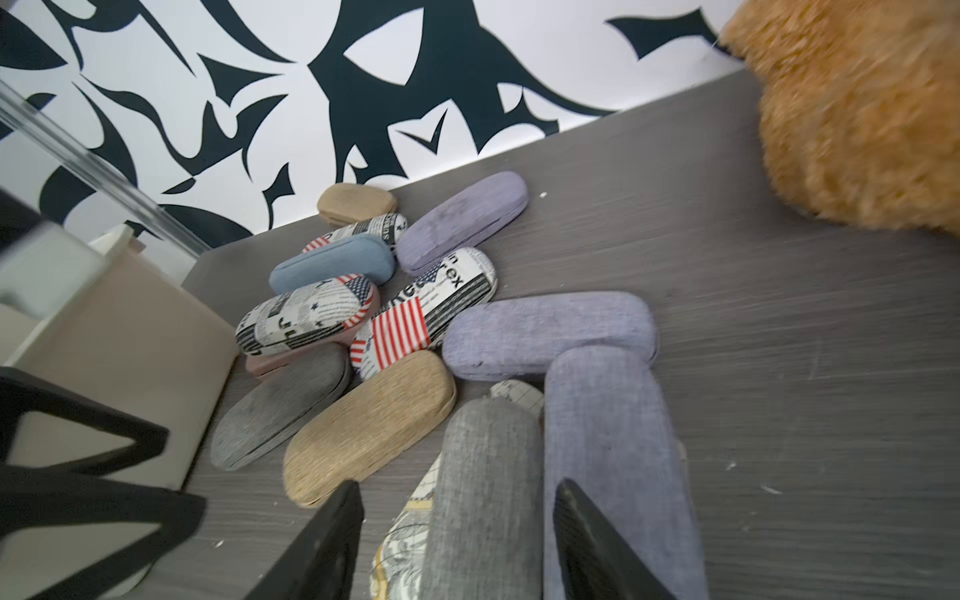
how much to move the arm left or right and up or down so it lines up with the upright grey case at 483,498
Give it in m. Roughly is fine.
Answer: right by 0.01 metres / down by 0.07 metres
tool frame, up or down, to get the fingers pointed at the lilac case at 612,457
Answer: down
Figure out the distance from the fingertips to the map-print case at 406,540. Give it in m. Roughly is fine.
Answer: 0.14 metres
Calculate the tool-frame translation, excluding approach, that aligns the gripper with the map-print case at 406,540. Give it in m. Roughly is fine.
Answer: left by 0.04 metres / down by 0.12 metres
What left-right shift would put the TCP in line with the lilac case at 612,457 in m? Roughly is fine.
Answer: right by 0.07 metres
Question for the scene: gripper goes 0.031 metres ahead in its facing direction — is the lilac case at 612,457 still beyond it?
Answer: yes
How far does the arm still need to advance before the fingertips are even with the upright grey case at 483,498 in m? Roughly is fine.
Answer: 0.05 metres
